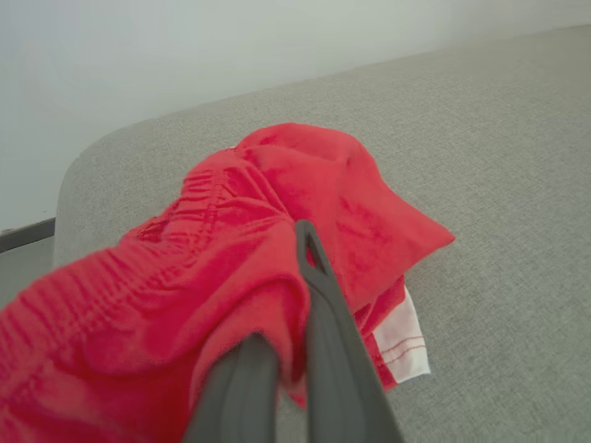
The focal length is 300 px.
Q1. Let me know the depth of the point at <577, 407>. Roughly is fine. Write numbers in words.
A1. Sixteen centimetres

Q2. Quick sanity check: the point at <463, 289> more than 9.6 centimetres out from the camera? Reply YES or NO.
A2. YES

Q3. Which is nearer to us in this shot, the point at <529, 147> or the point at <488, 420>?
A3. The point at <488, 420>

